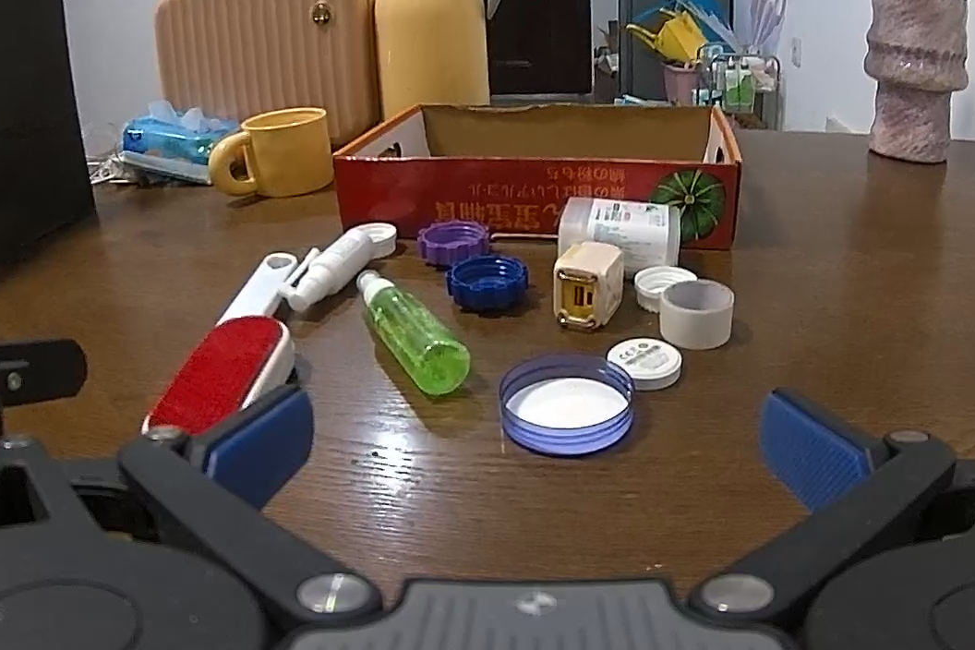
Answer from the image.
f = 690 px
Prompt: Suppose a fan blew on the vase from the side that faces the centre of the picture. Which way would it get pushed, left or right?
Response: right

Prompt: For someone behind the camera facing the same way, is the vase on their right-hand side?
Response: yes

Prompt: If a robot mixed up left and right and fetched what it thought was the left one of the blue-rimmed lid and the green spray bottle located at [415, 336] in this image, which would it bring, the green spray bottle located at [415, 336] or the blue-rimmed lid?
Response: the blue-rimmed lid

Prompt: After rotating the image a quarter turn to the right, would the green spray bottle located at [415, 336] sit below or above the blue-rimmed lid?
Response: above

Prompt: Would the green spray bottle located at [415, 336] take up less of the picture if it were relocated to the vase's position?
Response: yes

Prompt: If both were the same real size, which would look smaller in the photo: the vase or the green spray bottle located at [415, 336]?
Response: the vase

